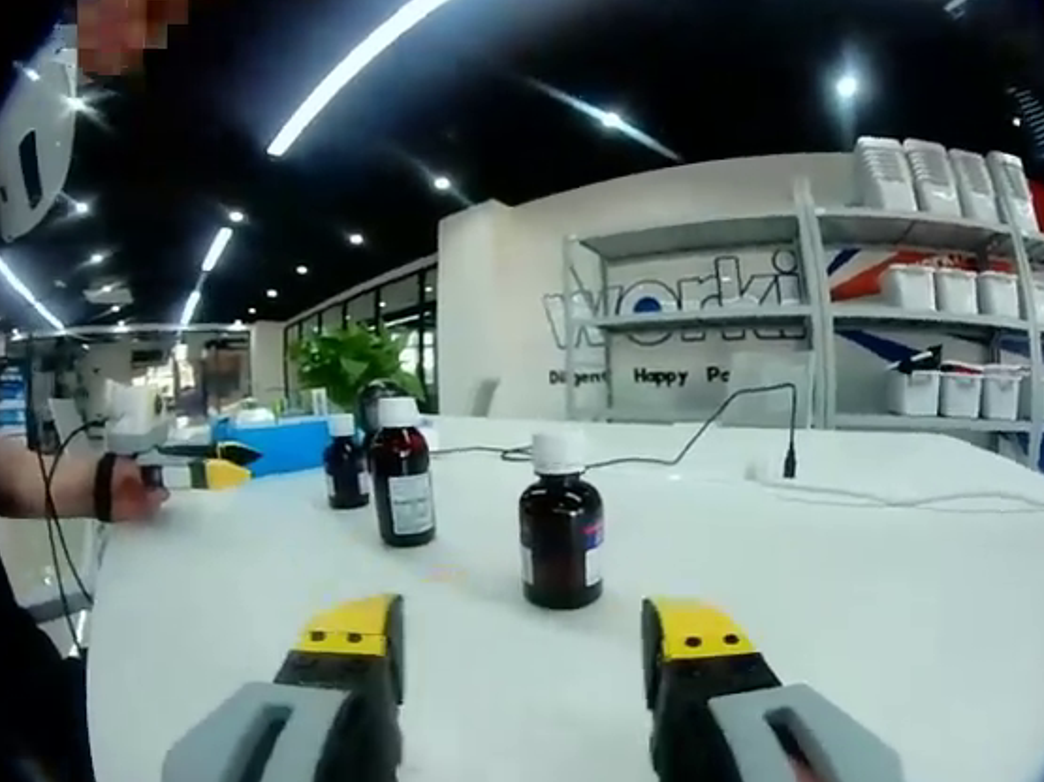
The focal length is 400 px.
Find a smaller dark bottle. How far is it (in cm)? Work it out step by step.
Pixel: (559, 506)
Opposite edges: (520, 519), (602, 519)
Span in the image = 602 - 520 = 82 px
Actual span: about 4.4 cm
Depth = focal length * actual span / span in the image = 400 * 4.4 / 82 = 21.5 cm
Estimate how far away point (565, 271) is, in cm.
243.3
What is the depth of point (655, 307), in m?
2.679
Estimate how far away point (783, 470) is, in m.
0.455
